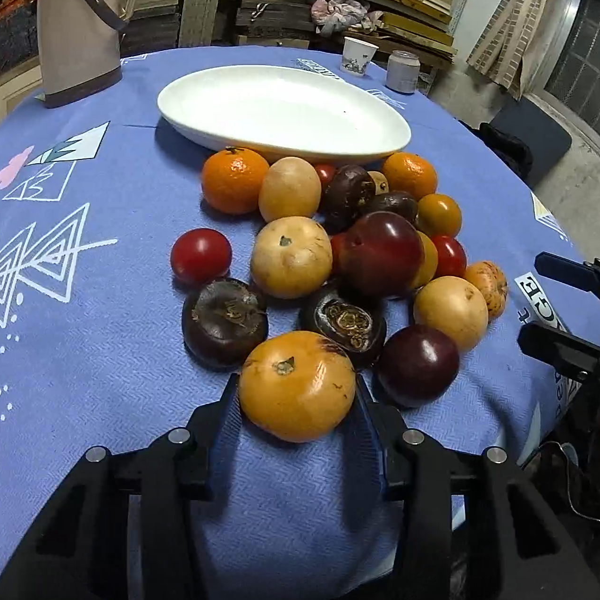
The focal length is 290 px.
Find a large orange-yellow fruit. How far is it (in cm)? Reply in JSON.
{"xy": [297, 381], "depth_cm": 9.7}
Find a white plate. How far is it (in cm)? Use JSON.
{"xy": [273, 111], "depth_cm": 26.2}
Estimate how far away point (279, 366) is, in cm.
10.2
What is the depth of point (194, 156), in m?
0.207
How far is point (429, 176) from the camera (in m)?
0.191
